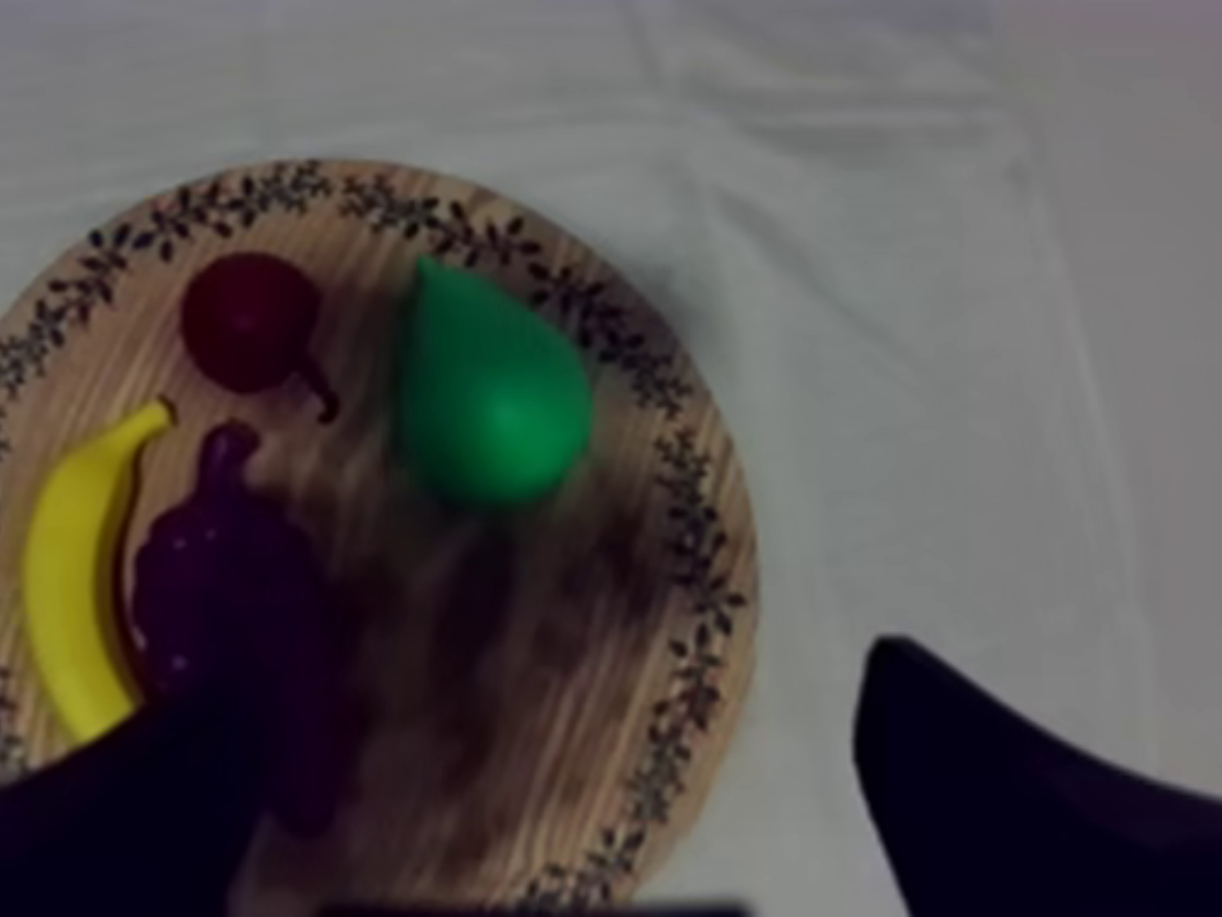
Planning a pinch grasp on the pear at x=496, y=406: how wide is it? A rough figure will do. Write numbers in words.
six centimetres
I'd like the distance from the camera to the wooden board at x=559, y=618. A rough figure will do. Write numbers in words.
thirty-three centimetres
I need the actual distance from the wooden board at x=559, y=618 to the pear at x=496, y=406, not the on-screen one. A rough figure will do. Write numbers in words.
nine centimetres
